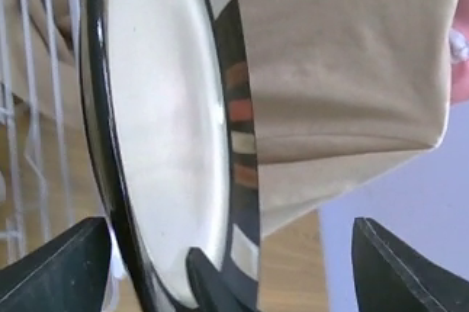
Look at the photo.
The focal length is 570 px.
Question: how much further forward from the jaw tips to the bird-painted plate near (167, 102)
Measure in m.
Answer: approx. 0.094 m

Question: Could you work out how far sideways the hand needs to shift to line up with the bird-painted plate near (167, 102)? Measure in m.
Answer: left 0.030 m

